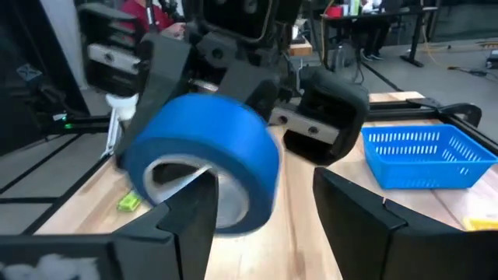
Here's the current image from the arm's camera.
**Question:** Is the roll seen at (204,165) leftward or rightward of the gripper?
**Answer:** left

